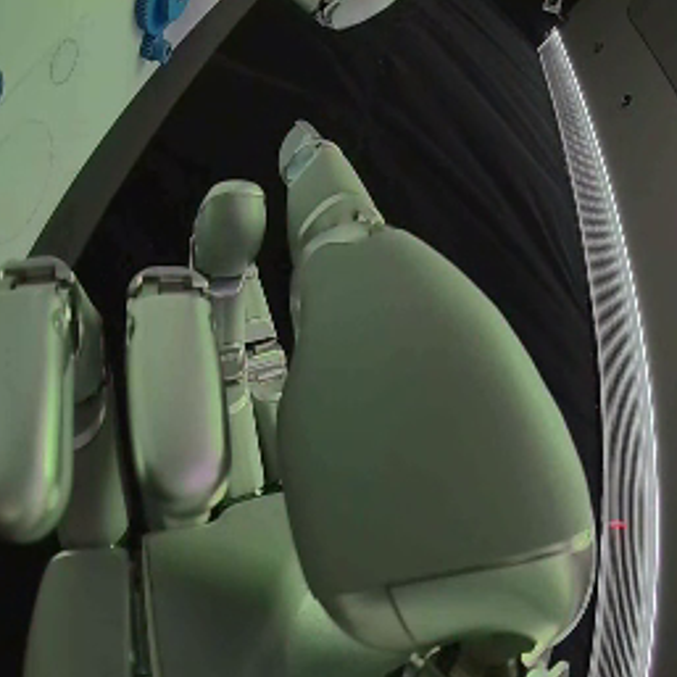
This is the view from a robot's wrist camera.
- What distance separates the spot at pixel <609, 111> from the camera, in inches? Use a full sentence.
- The distance from the camera to the spot at pixel <609, 111> is 61.8 in.
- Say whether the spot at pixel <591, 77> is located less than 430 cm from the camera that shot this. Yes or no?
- Yes
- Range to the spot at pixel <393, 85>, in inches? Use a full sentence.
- The depth of the spot at pixel <393, 85> is 39.9 in.
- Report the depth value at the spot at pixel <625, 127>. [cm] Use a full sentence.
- Measured from the camera, the spot at pixel <625, 127> is 144.5 cm away.
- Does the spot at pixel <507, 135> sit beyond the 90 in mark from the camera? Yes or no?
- No
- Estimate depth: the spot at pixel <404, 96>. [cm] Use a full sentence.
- From where the picture was taken, the spot at pixel <404, 96> is about 102.6 cm away.
